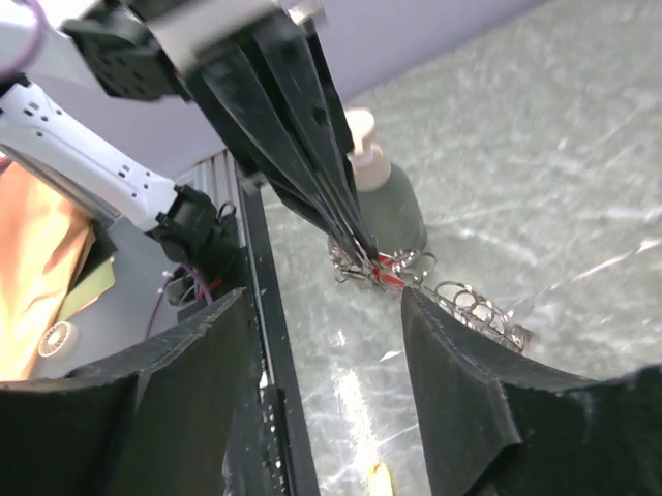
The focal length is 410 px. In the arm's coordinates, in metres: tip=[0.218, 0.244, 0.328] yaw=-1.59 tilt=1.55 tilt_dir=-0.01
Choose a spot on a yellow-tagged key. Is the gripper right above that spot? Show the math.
Yellow-tagged key: at (383, 474)
Going straight down, the gripper lands at: (450, 461)
Error right in the image ~ -0.066 m
Error up in the image ~ -0.008 m
Image right, in the arm's axes = (cos(yaw), sin(yaw)) = (cos(-1.59), sin(-1.59)) = (-0.019, -1.000)
Image up, in the arm's axes = (-sin(yaw), cos(yaw)) = (1.000, -0.019)
Move = error right * image right + error up * image up = -0.066 * (-0.019, -1.000) + (-0.008) * (1.000, -0.019) = (-0.007, 0.066) m
Target = tip + move = (0.218, 0.244) + (-0.007, 0.066) = (0.211, 0.310) m
Distance to move = sqrt((-0.007)**2 + 0.066**2) = 0.066 m
Lined up (within 0.02 m)? 0.066 >= 0.02, so no
